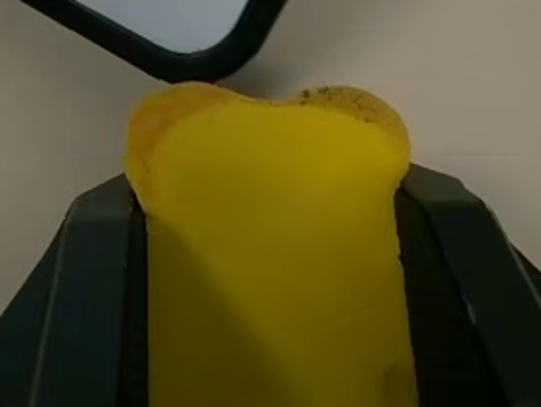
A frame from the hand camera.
Input: Which is closest to the camera between pixel (170, 52) and pixel (484, 317)?
Output: Pixel (484, 317)
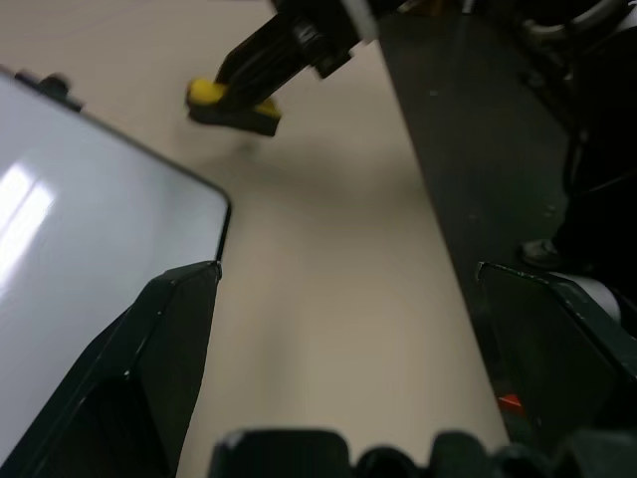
Input: Which is closest to the camera between the eraser at pixel (214, 95) and pixel (506, 309)?
Output: Pixel (506, 309)
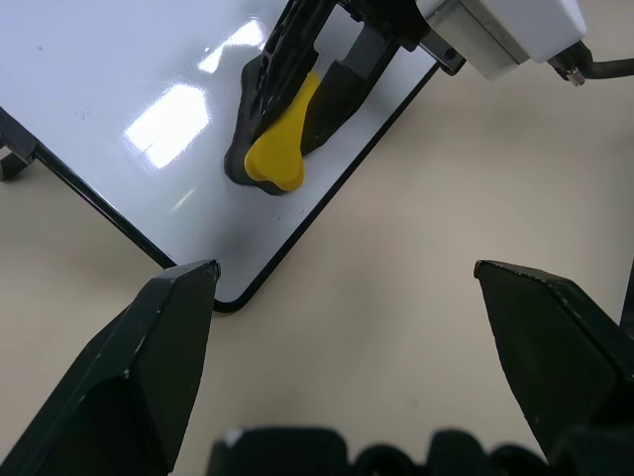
Input: Which is closest to the camera between pixel (435, 17) and the yellow block at pixel (279, 150)?
Output: Pixel (435, 17)
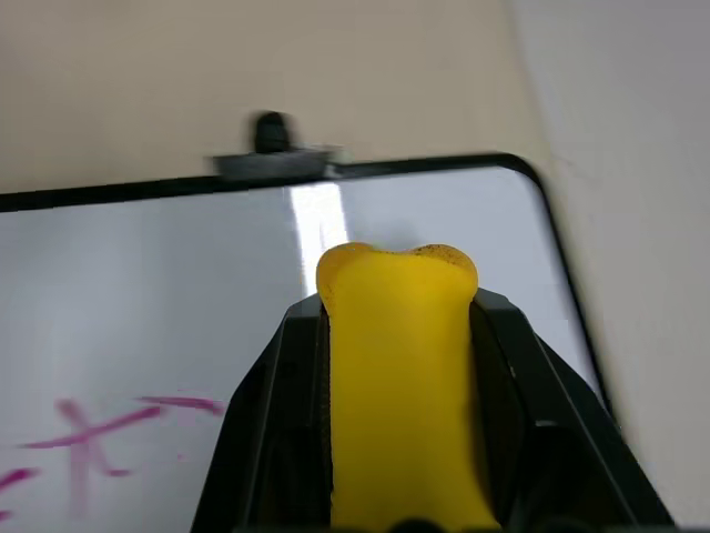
Input: Which is closest to the camera between the yellow eraser at pixel (406, 376) and pixel (89, 342)?
Output: The yellow eraser at pixel (406, 376)
